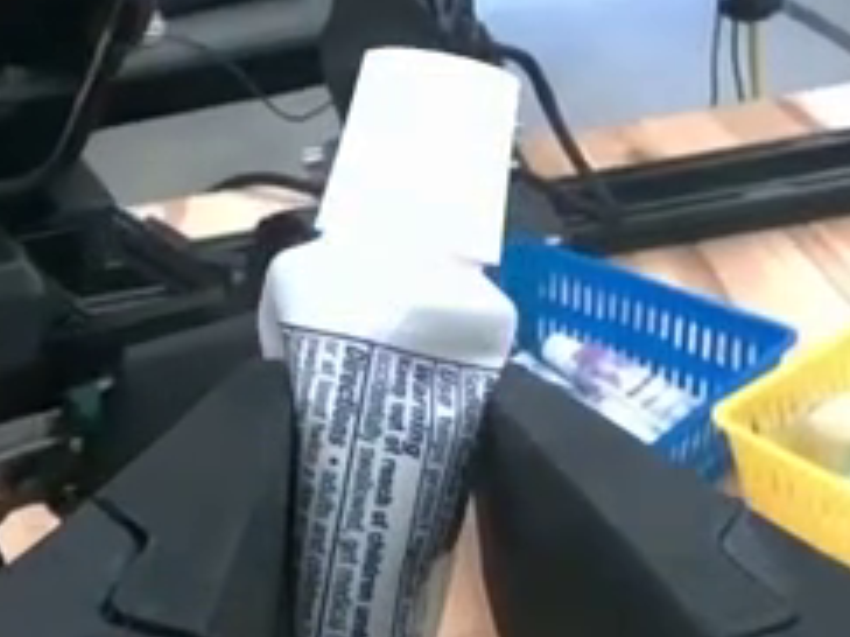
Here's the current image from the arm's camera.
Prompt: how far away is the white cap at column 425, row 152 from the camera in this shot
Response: 10.7 centimeters

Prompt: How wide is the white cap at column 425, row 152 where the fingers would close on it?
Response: 1.6 centimeters

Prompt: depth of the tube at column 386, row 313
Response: 9.7 centimeters

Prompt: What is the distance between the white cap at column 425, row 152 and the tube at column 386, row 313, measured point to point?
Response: 1.8 centimeters

